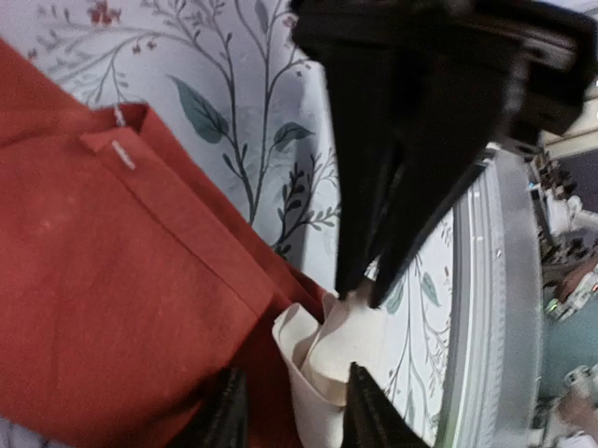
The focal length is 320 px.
Prompt: Out of pixel (434,321) and pixel (368,158), which is closer in?
Response: pixel (368,158)

Prompt: how far away is pixel (46,109) from the camera in this shot
Answer in cm.
Response: 6.4

Prompt: Need the farther of pixel (253,370) and pixel (41,115) from the camera.
Response: pixel (253,370)

Prompt: What is the distance between the camera and pixel (89,269)? Answer in cm.
Response: 6.7

